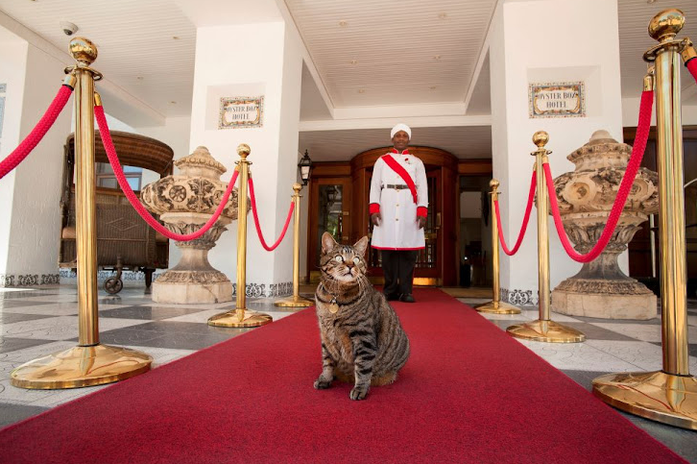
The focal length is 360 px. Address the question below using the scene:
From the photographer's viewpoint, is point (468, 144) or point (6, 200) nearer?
point (6, 200)

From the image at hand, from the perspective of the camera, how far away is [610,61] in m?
3.82

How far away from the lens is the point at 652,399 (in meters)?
1.06

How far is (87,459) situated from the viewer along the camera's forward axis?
75 centimetres

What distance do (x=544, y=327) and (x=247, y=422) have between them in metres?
1.85

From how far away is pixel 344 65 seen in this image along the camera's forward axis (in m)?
5.72

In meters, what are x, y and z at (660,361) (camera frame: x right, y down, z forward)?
(1.39, 0.58, 1.59)

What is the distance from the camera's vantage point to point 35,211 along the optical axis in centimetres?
514

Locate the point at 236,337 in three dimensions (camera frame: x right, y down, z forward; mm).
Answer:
(-622, 588, 2008)

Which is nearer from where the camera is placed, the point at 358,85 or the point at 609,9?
the point at 609,9

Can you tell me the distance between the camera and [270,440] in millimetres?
845

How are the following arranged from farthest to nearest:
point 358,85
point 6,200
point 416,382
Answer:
point 358,85 > point 6,200 > point 416,382

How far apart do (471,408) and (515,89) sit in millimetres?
3781

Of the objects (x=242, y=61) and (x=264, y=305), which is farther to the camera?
(x=242, y=61)

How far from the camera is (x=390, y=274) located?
4121 mm

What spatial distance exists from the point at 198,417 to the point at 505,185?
376cm

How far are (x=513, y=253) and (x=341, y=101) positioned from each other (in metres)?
5.07

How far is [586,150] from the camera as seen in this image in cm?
322

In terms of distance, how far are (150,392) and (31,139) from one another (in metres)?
0.94

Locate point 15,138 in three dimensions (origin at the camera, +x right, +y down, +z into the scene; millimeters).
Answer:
(-4636, -1296, 5053)

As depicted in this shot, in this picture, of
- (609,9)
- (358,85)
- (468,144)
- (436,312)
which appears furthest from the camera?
(468,144)

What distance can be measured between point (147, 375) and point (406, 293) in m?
3.06

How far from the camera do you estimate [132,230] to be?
4.23 metres
